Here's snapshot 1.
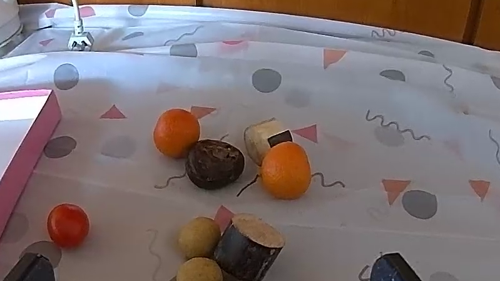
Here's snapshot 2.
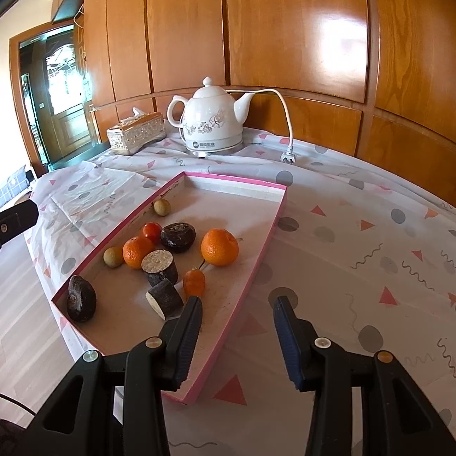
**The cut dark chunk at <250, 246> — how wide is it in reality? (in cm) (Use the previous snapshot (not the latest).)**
3.4 cm

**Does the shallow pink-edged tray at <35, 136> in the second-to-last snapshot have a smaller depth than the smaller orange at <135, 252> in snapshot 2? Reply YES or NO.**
NO

